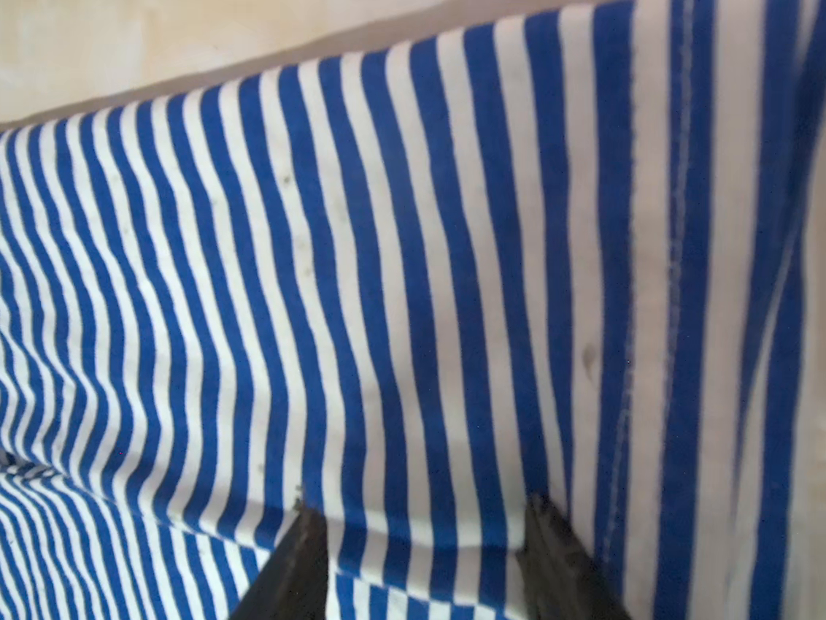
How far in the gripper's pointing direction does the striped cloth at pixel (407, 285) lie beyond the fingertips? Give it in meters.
0.022 meters.
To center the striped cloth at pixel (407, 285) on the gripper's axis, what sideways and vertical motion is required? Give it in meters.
Left 0.005 meters / up 0.040 meters.
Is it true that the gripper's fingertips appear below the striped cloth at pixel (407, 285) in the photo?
Yes.
